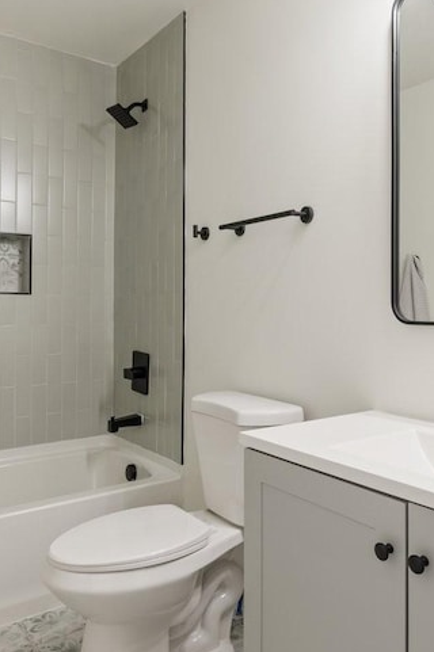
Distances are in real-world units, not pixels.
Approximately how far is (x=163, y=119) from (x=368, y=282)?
4.79ft

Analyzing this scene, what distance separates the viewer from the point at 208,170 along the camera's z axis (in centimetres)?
235

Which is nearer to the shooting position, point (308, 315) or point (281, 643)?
point (281, 643)

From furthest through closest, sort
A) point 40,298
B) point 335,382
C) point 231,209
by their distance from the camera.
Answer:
point 40,298 > point 231,209 > point 335,382

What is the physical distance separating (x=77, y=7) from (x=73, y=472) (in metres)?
2.07

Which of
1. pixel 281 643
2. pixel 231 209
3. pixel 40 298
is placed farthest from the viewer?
pixel 40 298

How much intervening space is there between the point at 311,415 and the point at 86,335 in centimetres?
157

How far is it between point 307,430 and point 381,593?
427mm

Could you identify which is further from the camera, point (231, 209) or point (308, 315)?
point (231, 209)

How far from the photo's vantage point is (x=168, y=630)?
1.86 m

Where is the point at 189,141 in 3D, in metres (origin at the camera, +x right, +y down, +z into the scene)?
(-0.11, -0.77, 2.48)

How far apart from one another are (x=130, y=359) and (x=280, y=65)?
159 cm

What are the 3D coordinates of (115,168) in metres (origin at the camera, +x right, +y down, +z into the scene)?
(-0.51, -0.82, 3.12)

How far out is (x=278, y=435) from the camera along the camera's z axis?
130cm

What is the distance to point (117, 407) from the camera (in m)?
3.15

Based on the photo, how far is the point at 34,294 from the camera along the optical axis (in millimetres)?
2927

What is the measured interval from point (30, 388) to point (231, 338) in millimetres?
1175

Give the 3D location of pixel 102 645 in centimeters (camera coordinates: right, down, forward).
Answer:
(-30, 84, 169)

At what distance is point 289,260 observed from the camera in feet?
6.33

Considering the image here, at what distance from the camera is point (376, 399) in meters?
1.62

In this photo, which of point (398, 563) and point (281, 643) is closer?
point (398, 563)

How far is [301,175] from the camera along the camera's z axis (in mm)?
1861

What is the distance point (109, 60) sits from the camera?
3039 mm
